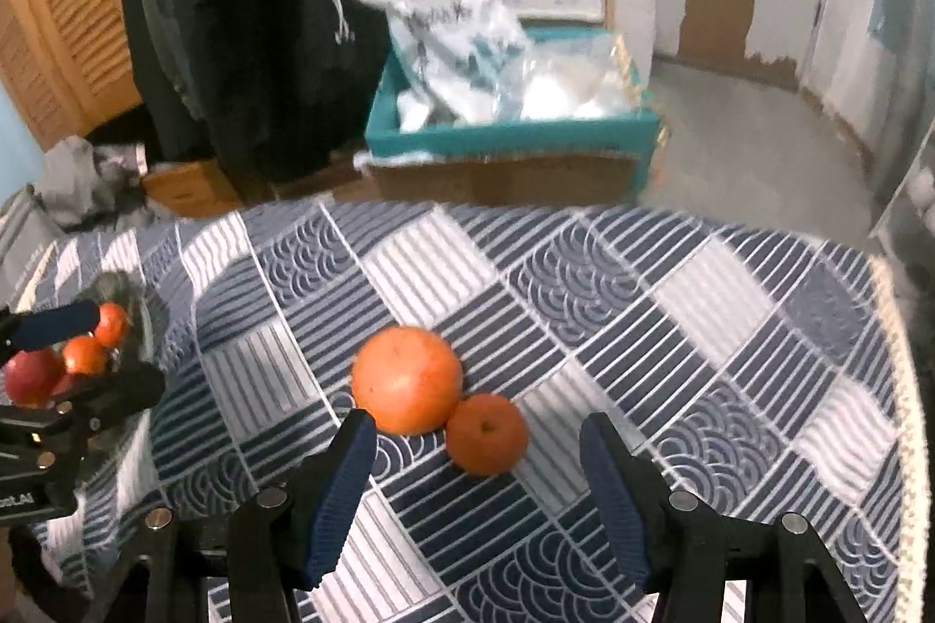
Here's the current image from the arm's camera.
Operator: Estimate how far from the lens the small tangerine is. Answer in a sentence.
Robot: From the viewpoint of this photo, the small tangerine is 0.200 m away.
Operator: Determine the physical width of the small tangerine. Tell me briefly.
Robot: Width-wise, the small tangerine comes in at 0.043 m.
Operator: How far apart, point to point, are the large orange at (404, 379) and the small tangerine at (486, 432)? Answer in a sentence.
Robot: As the crow flies, the large orange to the small tangerine is 0.050 m.
